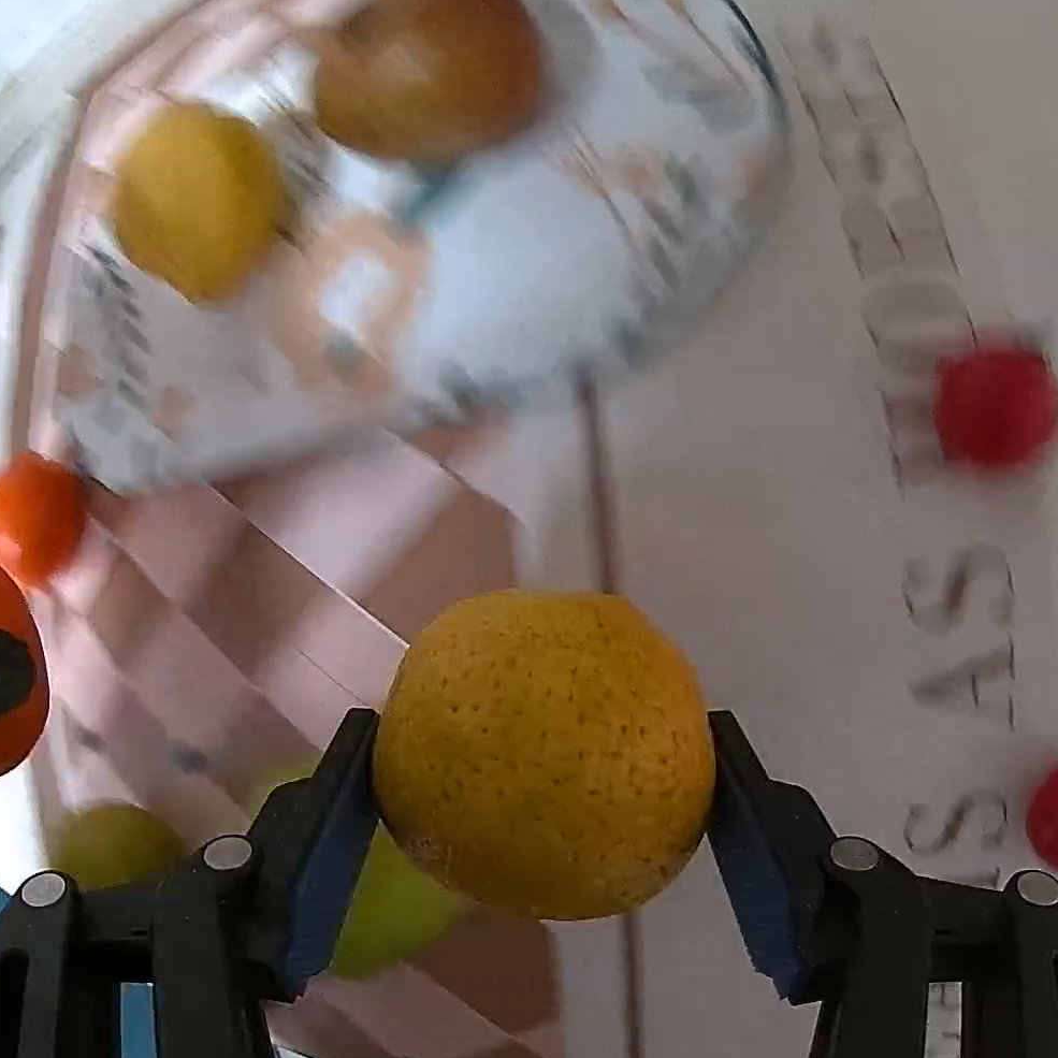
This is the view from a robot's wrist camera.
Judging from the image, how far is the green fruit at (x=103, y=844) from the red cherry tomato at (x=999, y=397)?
30.2 cm
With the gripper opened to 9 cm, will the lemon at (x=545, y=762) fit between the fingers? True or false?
True
